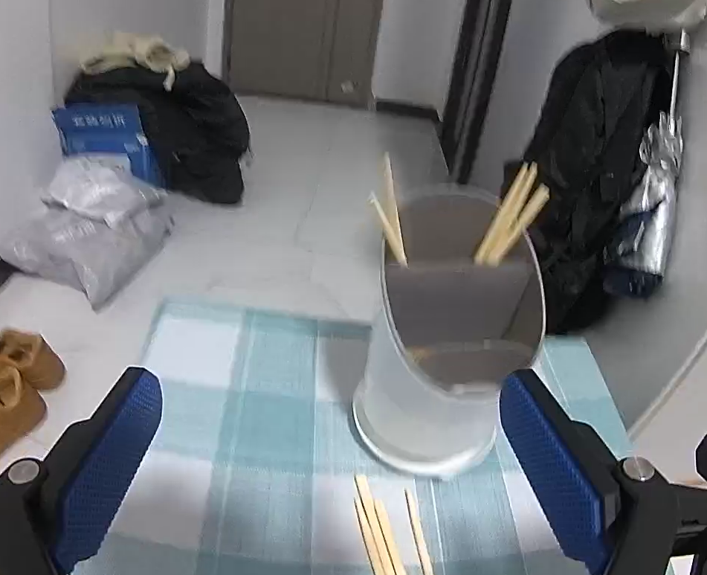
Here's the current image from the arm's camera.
distance from camera to the spot at pixel [1, 271] = 92 centimetres
3D dist the spot at pixel [485, 390] to the spot at pixel [245, 251] = 106 centimetres
the spot at pixel [396, 301] depth (from camera) = 28 centimetres
the spot at pixel [371, 24] ↔ the spot at pixel [396, 301] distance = 233 centimetres
